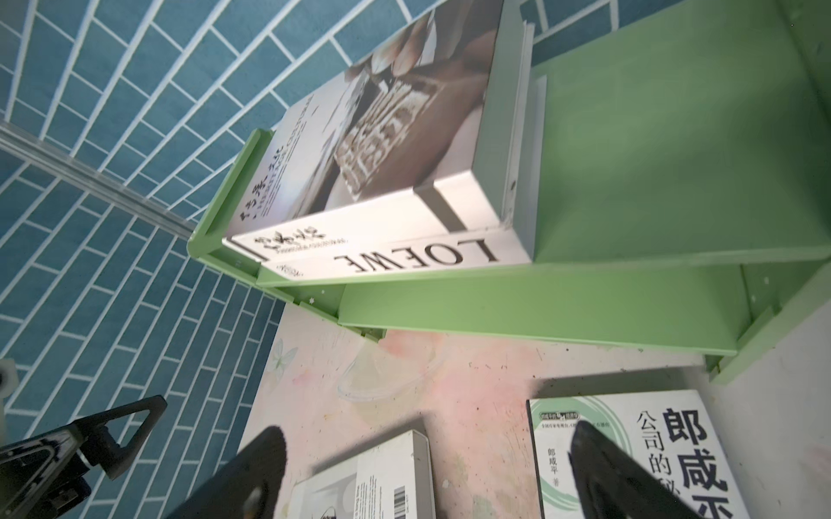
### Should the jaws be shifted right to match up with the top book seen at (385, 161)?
no

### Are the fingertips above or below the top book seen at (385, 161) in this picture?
below

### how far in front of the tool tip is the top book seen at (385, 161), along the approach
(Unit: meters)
0.126 meters

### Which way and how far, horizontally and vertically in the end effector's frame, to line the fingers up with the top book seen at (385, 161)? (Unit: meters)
0.020 meters left and 0.063 meters up

